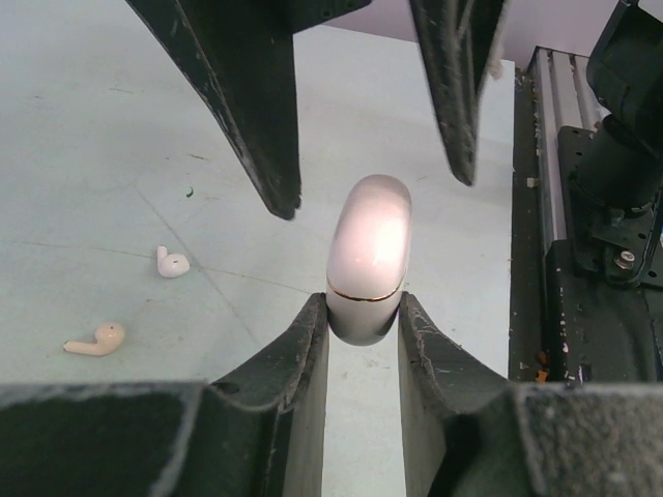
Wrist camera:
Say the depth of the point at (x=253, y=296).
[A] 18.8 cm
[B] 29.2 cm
B
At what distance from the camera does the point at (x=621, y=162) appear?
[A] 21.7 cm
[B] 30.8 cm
B
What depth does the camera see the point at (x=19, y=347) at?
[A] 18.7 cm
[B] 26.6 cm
B
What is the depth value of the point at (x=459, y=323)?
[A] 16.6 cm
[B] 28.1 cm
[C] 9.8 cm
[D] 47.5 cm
B
